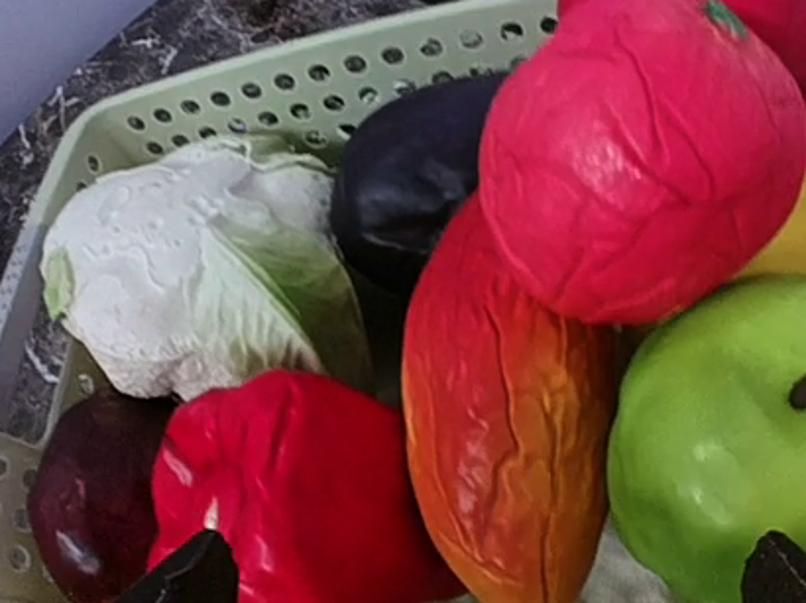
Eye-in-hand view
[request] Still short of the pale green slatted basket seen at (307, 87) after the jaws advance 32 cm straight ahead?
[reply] no
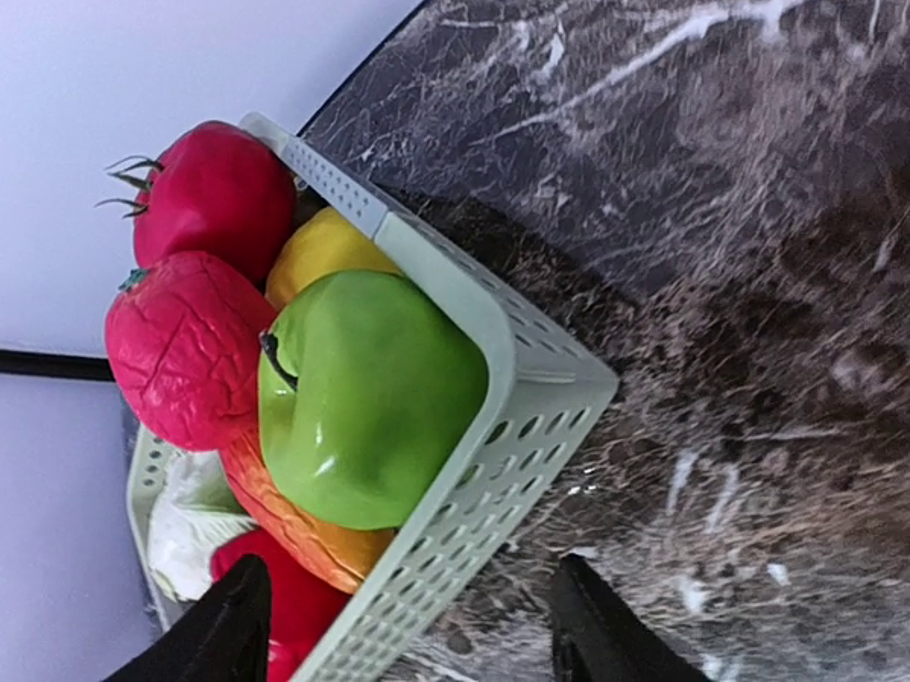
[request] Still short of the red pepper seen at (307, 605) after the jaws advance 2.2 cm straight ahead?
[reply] yes
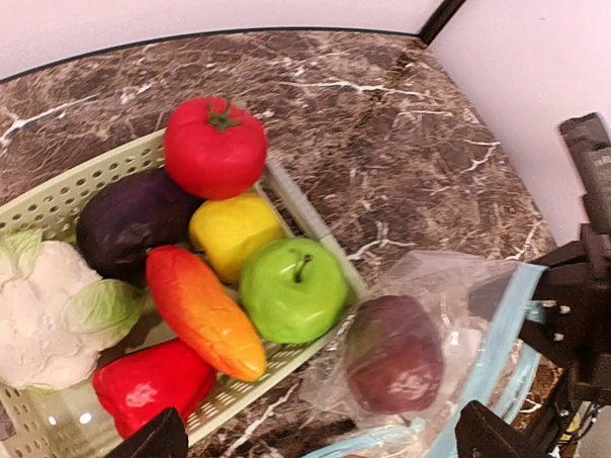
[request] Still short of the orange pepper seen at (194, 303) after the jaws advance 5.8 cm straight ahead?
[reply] yes
